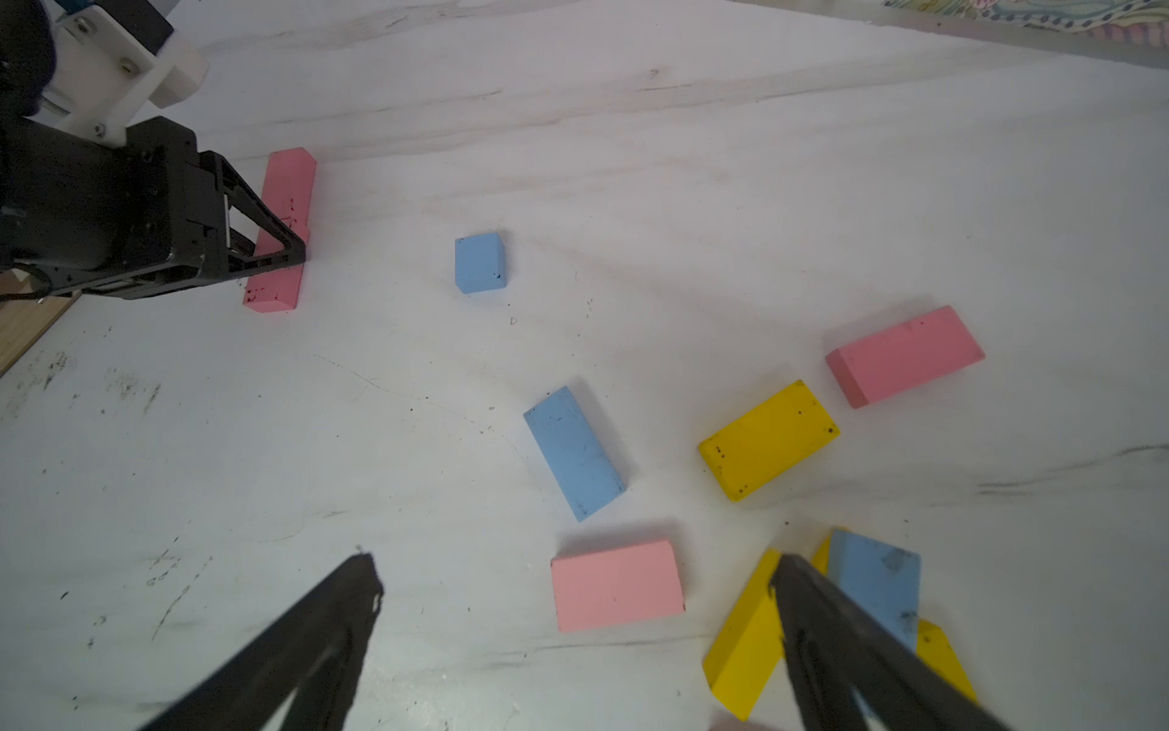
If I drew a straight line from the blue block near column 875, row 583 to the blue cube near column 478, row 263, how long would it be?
Roughly 24.7 cm.
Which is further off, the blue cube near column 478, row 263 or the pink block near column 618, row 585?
The blue cube.
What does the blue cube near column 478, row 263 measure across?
Roughly 3.3 cm.
